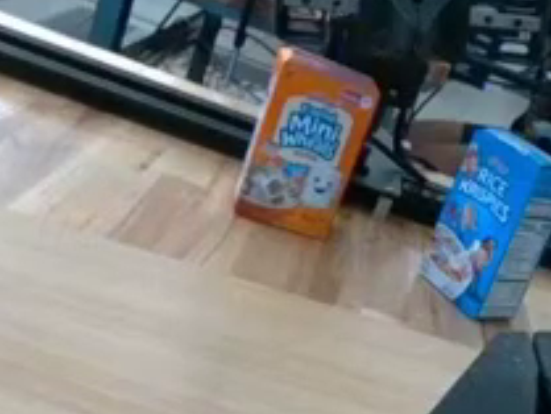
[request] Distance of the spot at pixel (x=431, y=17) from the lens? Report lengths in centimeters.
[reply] 56.0 cm.
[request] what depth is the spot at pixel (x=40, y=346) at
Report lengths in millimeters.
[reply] 353 mm.
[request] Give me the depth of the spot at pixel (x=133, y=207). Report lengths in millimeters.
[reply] 613 mm.
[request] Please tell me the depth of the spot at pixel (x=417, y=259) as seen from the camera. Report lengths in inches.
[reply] 26.9 in.
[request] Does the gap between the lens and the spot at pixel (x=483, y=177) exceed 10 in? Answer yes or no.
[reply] Yes.
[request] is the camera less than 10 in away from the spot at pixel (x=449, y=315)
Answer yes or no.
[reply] No.
